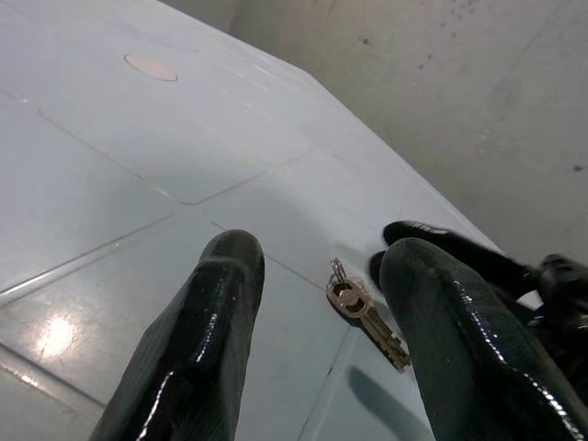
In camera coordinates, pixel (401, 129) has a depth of 0.830 meters.
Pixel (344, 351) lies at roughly 0.173 meters from the camera.
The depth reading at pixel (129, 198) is 0.183 meters.
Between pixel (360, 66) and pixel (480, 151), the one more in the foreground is pixel (480, 151).
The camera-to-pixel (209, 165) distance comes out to 0.252 meters.
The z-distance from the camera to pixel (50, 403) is 0.098 meters.
